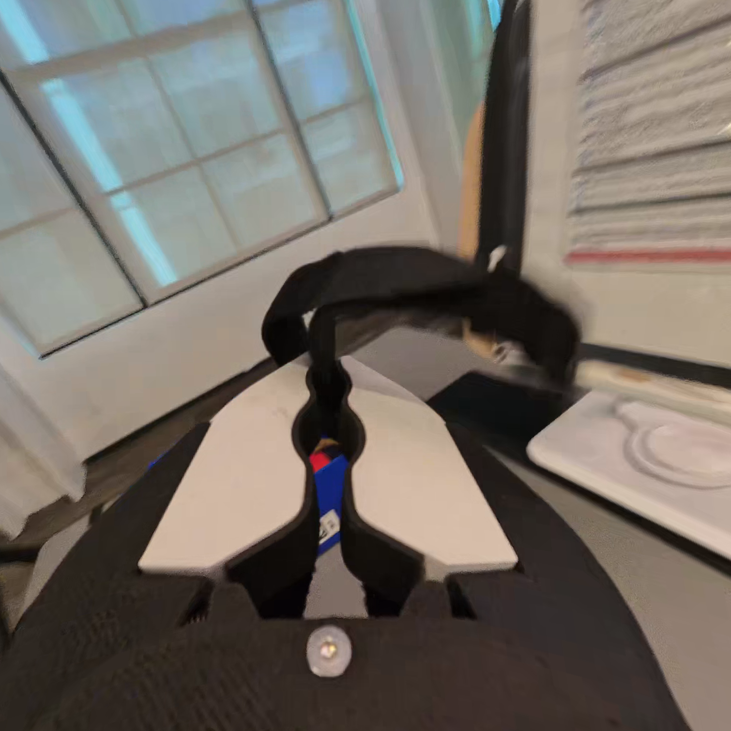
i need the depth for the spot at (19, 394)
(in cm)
218.1 centimeters.

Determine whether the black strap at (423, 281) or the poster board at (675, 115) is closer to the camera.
The black strap.

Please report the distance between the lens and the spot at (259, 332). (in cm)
295.8 centimeters.

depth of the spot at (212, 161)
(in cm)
261.5 centimeters.

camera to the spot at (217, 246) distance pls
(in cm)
273.1 centimeters.

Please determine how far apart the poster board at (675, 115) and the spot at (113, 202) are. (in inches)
113.8 inches.

